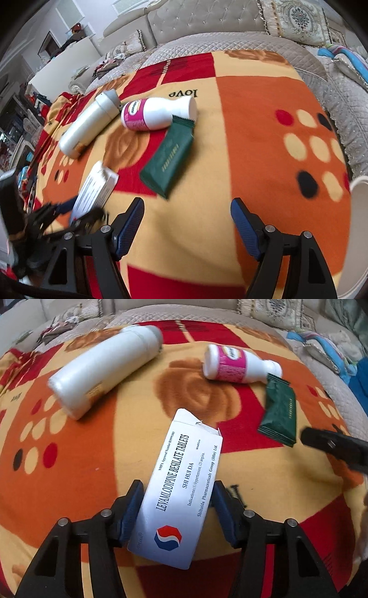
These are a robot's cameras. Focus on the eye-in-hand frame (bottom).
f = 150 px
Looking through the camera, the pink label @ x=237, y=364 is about 15.6 cm away.
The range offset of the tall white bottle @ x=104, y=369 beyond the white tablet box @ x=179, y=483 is 2.9 cm.
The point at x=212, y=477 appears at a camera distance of 11.1 cm.
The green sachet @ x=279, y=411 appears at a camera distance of 14.9 cm.
